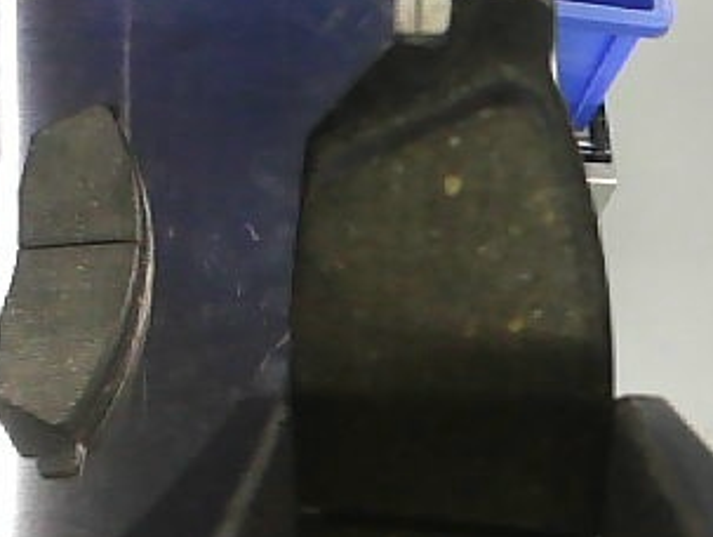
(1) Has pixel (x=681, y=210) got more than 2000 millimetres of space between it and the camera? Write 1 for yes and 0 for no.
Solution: 0
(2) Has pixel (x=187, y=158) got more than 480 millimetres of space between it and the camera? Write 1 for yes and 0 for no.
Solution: 0
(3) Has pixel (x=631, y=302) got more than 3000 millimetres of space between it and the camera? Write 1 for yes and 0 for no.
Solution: 0
